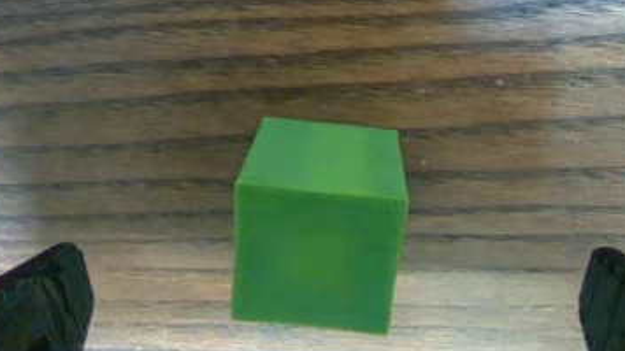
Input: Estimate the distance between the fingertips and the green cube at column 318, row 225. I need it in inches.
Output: about 0.6 in
